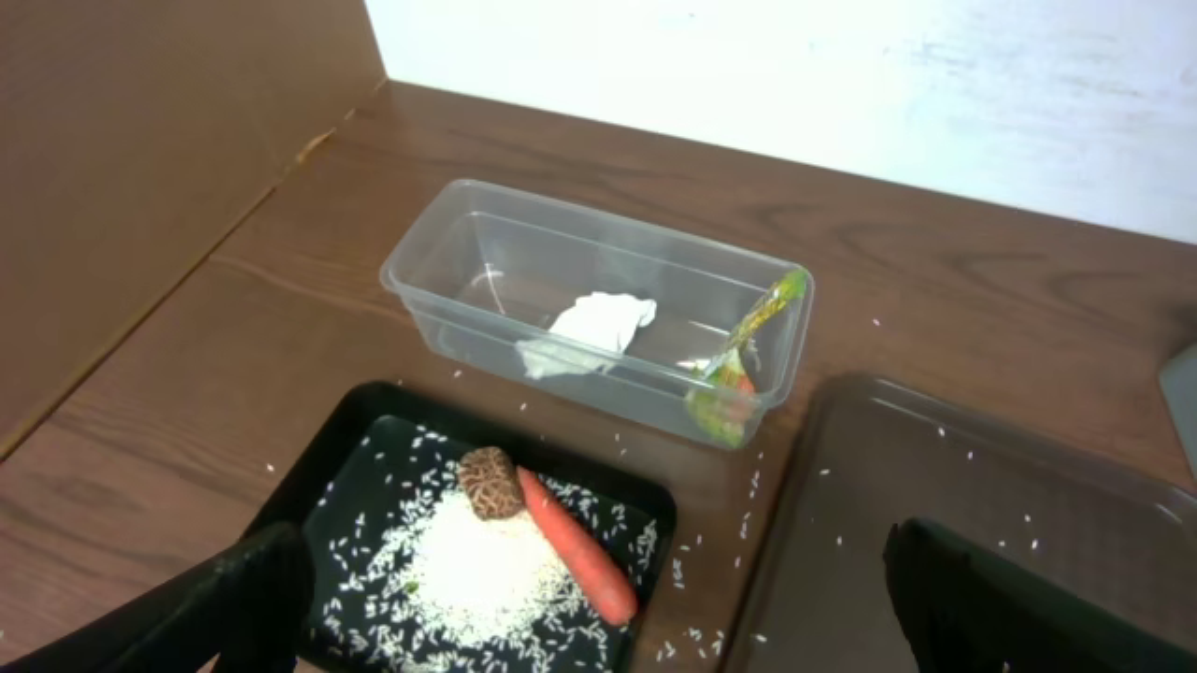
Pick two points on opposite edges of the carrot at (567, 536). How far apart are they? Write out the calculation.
True span ≈ 13.1 cm
Opposite edges: (518, 471), (629, 619)
Span in pixels = √((629 − 518)² + (619 − 471)²) = 185 px
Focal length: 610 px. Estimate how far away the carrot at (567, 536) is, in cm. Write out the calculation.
Distance = focal length × true span / span in pixels = 610 × 13.1 / 185 = 43.2 cm
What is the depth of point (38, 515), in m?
0.459
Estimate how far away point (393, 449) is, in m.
0.480
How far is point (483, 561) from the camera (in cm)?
42.8
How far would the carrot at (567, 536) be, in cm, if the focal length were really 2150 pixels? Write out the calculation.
Distance = focal length × true span / span in pixels = 2150 × 13.1 / 185 = 152.2 cm
